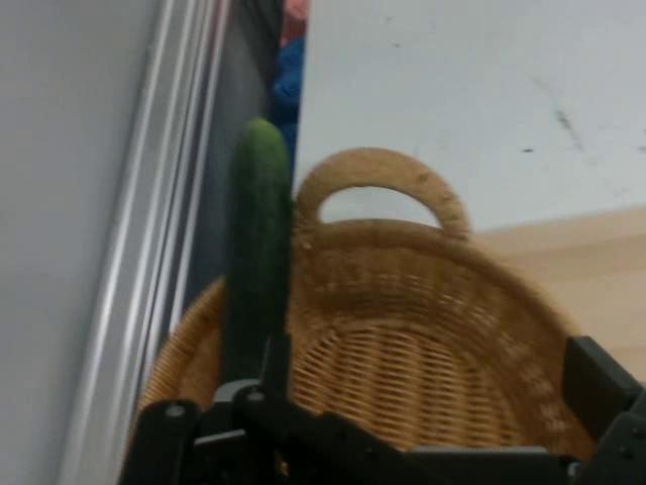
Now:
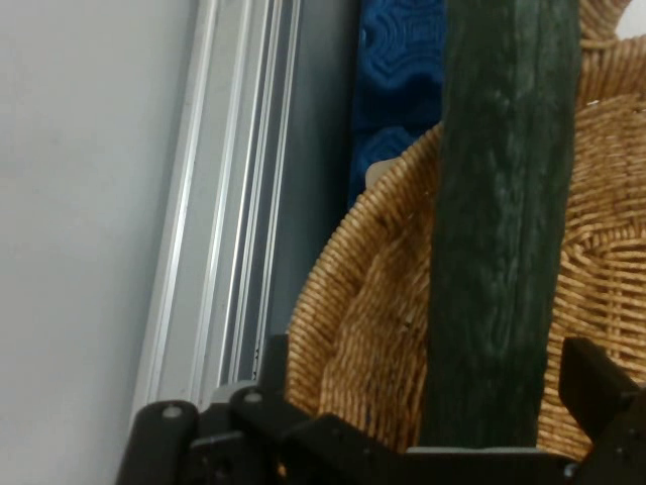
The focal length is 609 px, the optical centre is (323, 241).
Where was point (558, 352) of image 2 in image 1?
[315, 393]
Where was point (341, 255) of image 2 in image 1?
[179, 337]
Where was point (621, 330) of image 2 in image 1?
[351, 379]
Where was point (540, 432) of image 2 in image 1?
hidden
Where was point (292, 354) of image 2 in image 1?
[146, 395]
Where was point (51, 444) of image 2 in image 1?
[6, 467]
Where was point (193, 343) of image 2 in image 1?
[111, 397]
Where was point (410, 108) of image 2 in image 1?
hidden
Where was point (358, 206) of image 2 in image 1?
[190, 310]
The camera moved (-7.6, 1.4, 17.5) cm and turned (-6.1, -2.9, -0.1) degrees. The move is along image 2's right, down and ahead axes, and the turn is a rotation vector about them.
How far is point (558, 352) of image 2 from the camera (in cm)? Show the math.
Same point in image 1: (315, 393)
Lens distortion: small
Corrected for the turn = (315, 393) rotated by (6.1, 2.9, 0.1) degrees = (346, 326)
Parallax in x = 346 - 558 = -212 px
Pixels from centre = 346 - 323 = 23 px
Depth = (focal length * move right - pixels from centre * move ahead) / parallax = (609 * (-7.6) - 23 * 17.5) / (-212) = (-4628.4 - 402.5) / (-212) = -5030.9 / (-212) = 23.7 cm
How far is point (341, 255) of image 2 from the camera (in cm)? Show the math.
Same point in image 1: (179, 337)
Lens distortion: small
Corrected for the turn = (179, 337) rotated by (6.1, 2.9, 0.1) degrees = (212, 271)
Parallax in x = 212 - 341 = -129 px
Pixels from centre = 212 - 323 = -111 px
Depth = (focal length * move right - pixels from centre * move ahead) / parallax = (609 * (-7.6) - (-111) * 17.5) / (-129) = (-4628.4 - (-1942.5)) / (-129) = -2685.9 / (-129) = 20.8 cm
